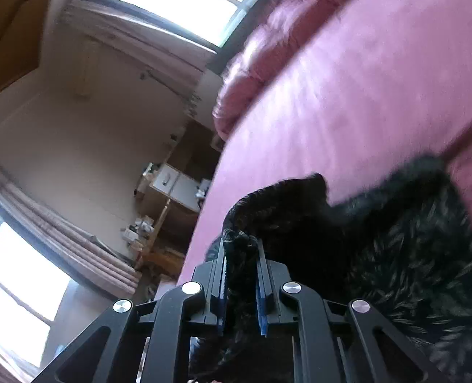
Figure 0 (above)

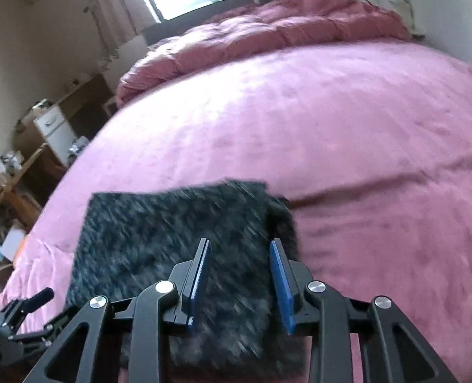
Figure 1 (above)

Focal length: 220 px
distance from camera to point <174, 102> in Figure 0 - 2.06 m
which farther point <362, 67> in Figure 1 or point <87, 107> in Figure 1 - point <87, 107> in Figure 1
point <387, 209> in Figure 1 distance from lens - 0.20 m
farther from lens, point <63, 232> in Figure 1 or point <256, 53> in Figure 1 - point <256, 53> in Figure 1
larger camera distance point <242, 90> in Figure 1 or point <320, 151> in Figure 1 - point <242, 90> in Figure 1
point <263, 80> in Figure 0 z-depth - 1.00 m
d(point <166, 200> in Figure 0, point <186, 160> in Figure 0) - 0.53 m
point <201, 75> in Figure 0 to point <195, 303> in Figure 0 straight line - 2.07 m
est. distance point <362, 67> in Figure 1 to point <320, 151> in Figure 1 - 0.43 m
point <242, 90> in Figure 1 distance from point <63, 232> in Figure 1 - 0.55 m
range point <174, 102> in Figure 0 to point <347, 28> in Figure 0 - 1.90 m
